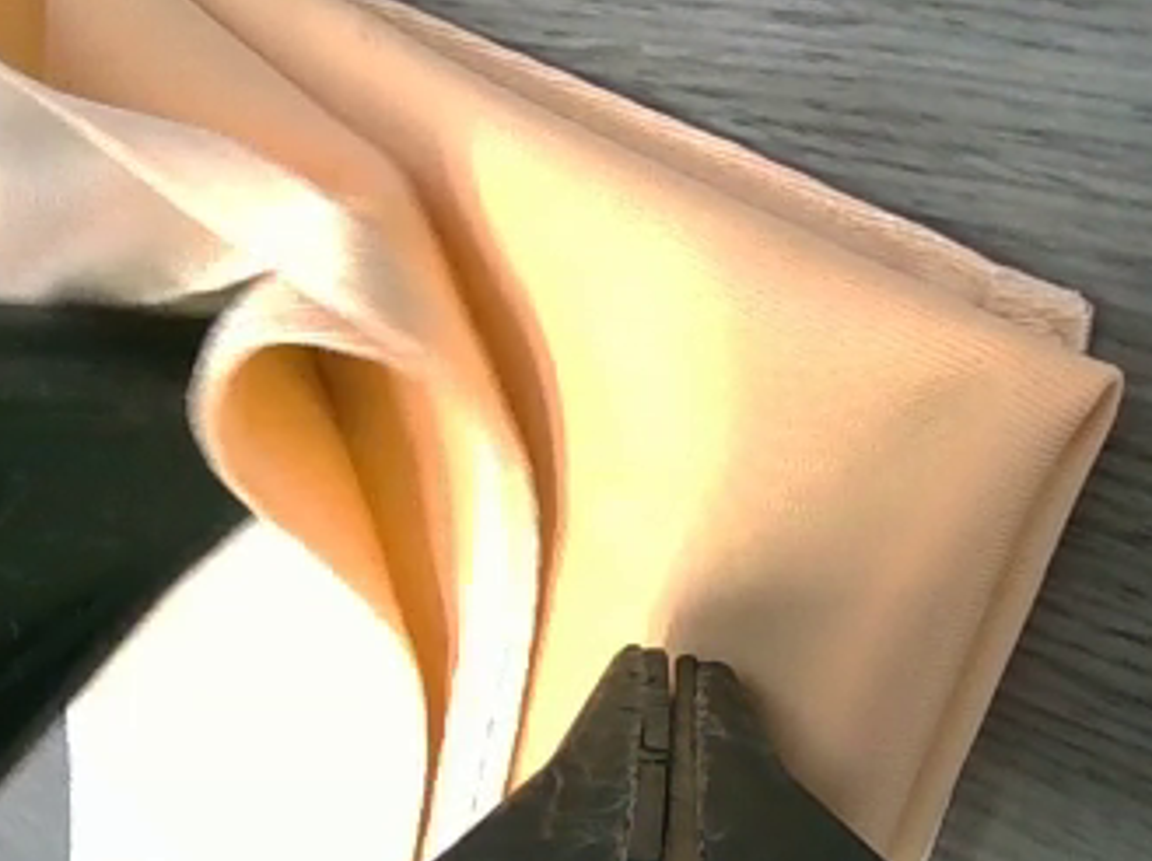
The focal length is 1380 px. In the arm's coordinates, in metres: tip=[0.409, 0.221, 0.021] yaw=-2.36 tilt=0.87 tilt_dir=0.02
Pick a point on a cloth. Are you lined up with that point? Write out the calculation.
Cloth: pixel (568, 386)
Going straight down, the gripper lands at: (711, 675)
Error right in the image ~ -0.011 m
Error up in the image ~ 0.033 m
Image right, in the arm's axes = (cos(yaw), sin(yaw)) = (cos(-2.36), sin(-2.36)) = (-0.710, -0.704)
Image up, in the arm's axes = (-sin(yaw), cos(yaw)) = (0.704, -0.710)
Move = error right * image right + error up * image up = -0.011 * (-0.710, -0.704) + 0.033 * (0.704, -0.710) = (0.031, -0.016) m
New position = tip + move = (0.409, 0.221) + (0.031, -0.016) = (0.440, 0.205) m
Length of the move = sqrt(0.031**2 + (-0.016)**2) = 0.035 m
Lined up (within 0.02 m)? 0.035 >= 0.02, so no
